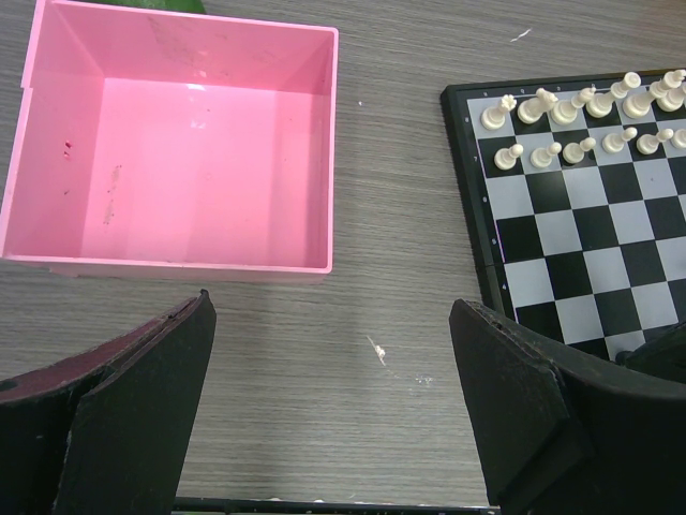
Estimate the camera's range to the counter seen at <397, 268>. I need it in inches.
12.0 inches.
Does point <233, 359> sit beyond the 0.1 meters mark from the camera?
Yep.
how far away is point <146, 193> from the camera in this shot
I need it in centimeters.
28.7 centimeters.
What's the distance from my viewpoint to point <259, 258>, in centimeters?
29.0 centimeters.
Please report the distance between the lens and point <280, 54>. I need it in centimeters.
27.0 centimeters.
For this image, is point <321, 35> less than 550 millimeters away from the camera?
Yep.
